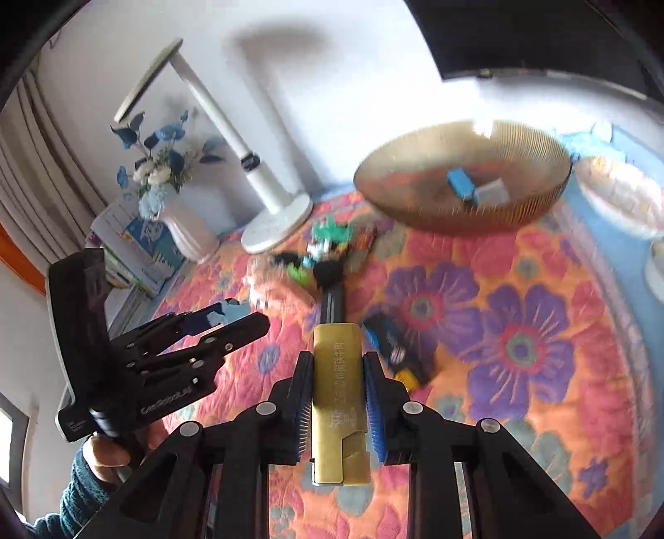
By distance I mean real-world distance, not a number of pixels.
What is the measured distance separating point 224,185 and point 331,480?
2.072 feet

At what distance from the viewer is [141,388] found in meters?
0.102

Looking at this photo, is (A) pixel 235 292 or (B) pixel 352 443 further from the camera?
(A) pixel 235 292

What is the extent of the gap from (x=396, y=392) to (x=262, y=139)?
0.530m

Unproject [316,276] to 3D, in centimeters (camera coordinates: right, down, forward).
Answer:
(-2.0, -1.9, 27.9)

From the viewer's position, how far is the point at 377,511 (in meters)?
0.121

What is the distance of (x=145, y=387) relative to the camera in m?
0.103

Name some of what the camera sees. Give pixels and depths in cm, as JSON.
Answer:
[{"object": "flat gold bar-shaped case", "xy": [338, 398], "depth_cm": 10.6}, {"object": "vase", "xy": [183, 227], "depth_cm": 48.5}]

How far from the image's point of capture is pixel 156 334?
0.171 meters

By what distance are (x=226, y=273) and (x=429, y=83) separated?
49.6 cm

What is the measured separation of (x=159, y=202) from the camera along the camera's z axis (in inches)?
16.13

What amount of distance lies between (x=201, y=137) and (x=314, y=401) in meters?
0.592

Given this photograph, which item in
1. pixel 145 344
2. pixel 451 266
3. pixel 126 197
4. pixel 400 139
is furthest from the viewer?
pixel 126 197

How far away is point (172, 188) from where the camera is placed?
1.405 feet

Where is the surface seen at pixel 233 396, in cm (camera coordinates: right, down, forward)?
(-10.9, 11.0, 24.4)

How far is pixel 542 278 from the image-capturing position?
0.560 ft

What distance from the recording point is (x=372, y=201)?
230mm

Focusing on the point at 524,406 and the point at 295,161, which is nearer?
the point at 524,406
